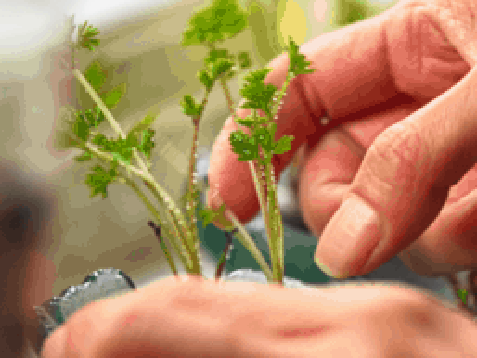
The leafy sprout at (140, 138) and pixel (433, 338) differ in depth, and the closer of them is pixel (433, 338).
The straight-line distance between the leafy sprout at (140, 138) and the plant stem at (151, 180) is 0.3 inches.
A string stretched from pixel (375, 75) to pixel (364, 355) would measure 4.9 inches.
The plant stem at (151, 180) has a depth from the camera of 16.1 inches.
